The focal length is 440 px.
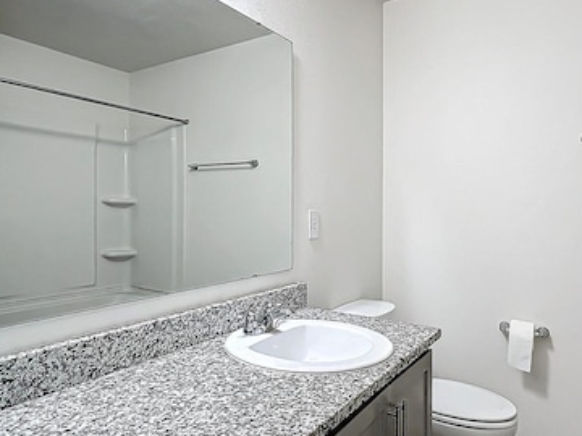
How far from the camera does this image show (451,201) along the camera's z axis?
2.32m

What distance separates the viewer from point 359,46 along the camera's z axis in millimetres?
2255

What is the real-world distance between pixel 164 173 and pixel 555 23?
75.7 inches

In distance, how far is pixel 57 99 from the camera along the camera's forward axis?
3.22ft

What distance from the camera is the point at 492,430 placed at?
160 centimetres

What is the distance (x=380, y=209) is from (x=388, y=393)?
1516mm

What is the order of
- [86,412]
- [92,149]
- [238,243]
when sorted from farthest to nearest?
[238,243] > [92,149] > [86,412]

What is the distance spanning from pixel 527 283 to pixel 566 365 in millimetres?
390

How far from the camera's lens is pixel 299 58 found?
1.77 metres

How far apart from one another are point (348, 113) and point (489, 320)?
123 cm

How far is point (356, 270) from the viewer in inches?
87.5

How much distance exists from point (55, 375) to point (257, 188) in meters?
0.87

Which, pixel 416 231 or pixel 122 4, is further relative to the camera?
pixel 416 231

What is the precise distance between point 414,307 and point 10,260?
2.01 m

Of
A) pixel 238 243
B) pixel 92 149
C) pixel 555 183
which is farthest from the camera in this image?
pixel 555 183

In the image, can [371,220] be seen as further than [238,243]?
Yes

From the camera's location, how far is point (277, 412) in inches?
32.4

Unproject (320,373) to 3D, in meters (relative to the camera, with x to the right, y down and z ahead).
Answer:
(0.07, 0.35, 1.01)

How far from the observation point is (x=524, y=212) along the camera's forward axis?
2130 millimetres

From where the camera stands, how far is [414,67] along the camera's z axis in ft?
7.91

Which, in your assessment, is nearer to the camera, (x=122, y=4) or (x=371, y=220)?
(x=122, y=4)

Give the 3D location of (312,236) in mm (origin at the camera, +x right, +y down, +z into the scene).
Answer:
(88, 76, 1851)

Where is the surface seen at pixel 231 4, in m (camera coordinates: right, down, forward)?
(-0.19, -0.70, 1.43)
